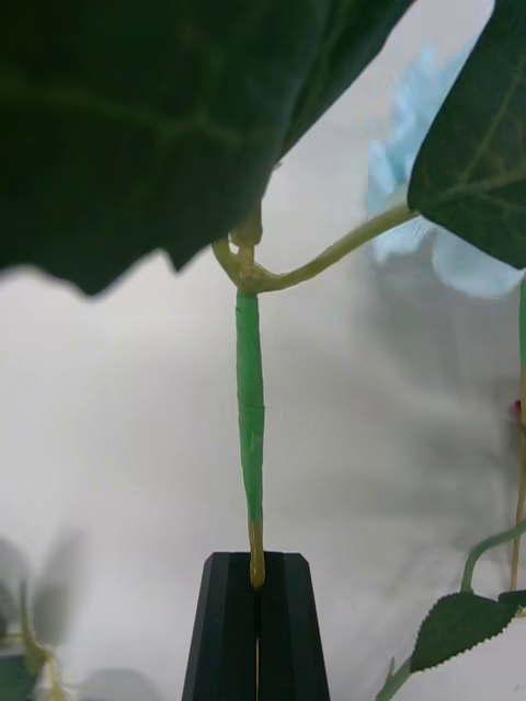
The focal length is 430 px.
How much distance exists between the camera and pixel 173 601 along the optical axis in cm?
23.9

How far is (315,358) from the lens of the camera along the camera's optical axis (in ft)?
0.809

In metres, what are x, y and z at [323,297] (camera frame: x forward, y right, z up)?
(0.248, 0.036, 0.031)

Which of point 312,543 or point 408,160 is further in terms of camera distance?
point 312,543

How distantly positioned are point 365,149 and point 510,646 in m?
0.300

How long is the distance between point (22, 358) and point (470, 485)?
26.6 centimetres

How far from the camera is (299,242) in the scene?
249 millimetres

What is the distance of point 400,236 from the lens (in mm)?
250

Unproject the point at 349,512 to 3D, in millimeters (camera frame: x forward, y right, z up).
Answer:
(244, 50, -92)

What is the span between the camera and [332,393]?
246mm

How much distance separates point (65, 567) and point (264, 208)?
0.233m

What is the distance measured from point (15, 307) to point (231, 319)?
0.123 metres

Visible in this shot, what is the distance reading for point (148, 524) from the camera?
0.788 ft

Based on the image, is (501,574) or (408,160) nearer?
(408,160)

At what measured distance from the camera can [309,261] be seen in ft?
0.816

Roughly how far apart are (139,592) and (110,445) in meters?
0.084

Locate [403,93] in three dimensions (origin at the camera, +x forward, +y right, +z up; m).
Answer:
(0.198, 0.067, 0.120)

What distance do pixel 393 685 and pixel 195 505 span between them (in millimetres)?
152

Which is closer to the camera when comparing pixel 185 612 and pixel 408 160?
pixel 408 160

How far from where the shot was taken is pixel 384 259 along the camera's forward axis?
250mm

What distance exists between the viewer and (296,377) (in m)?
0.246
